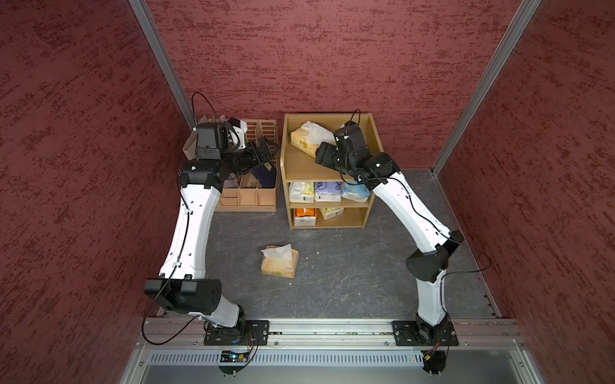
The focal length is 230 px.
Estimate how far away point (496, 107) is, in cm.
86.5
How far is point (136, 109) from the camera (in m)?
0.728
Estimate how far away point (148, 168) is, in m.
0.782
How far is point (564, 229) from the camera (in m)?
0.626
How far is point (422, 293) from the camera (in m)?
0.606
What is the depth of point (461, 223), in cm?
106.8
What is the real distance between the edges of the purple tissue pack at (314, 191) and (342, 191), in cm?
10.5
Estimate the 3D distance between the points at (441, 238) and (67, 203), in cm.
83.2
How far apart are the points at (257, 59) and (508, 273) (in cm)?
116.9
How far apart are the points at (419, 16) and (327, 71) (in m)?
0.334
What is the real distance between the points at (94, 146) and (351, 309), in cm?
89.2
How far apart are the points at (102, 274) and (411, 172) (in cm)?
127.8
